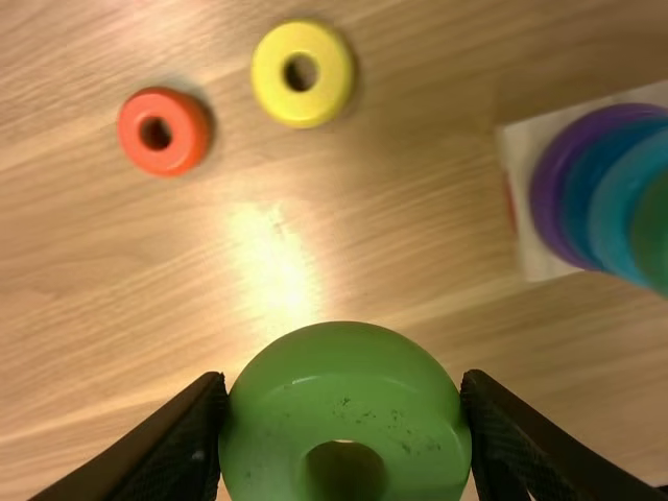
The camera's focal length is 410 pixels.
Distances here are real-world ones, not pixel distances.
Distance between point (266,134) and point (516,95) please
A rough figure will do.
0.13 m
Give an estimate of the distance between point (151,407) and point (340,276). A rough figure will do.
0.16 m
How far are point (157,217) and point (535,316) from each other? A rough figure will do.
0.23 m
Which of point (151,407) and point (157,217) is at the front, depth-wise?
point (157,217)
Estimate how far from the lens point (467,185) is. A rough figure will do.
0.22 m
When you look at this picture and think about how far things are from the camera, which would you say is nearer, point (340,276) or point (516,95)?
point (516,95)
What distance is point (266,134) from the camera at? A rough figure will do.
0.21 m
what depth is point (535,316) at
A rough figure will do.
0.24 m
